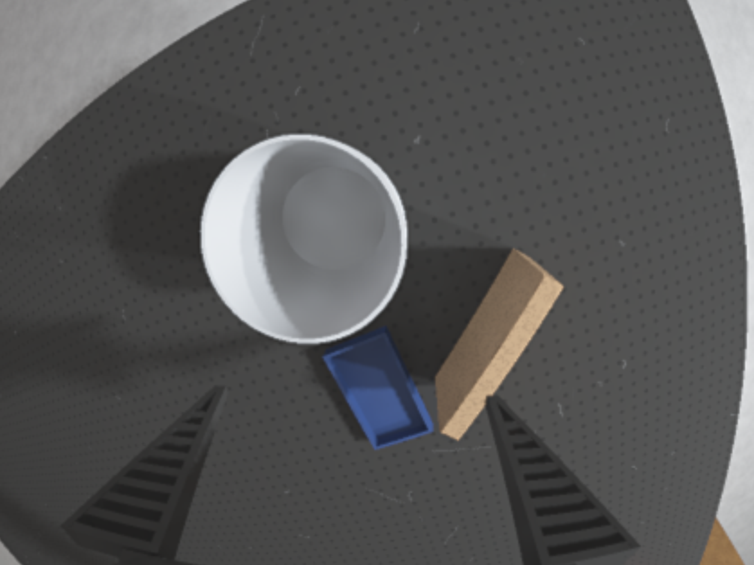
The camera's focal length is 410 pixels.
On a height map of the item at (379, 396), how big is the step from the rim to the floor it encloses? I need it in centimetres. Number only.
0.8

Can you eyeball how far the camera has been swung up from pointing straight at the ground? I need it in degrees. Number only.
17

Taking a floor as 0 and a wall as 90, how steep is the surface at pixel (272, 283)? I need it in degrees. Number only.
83

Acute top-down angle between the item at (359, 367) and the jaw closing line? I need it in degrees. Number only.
63

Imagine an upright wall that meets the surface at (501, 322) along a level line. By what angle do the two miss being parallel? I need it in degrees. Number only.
0

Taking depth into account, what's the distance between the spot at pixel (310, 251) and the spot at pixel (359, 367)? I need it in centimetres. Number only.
7.8

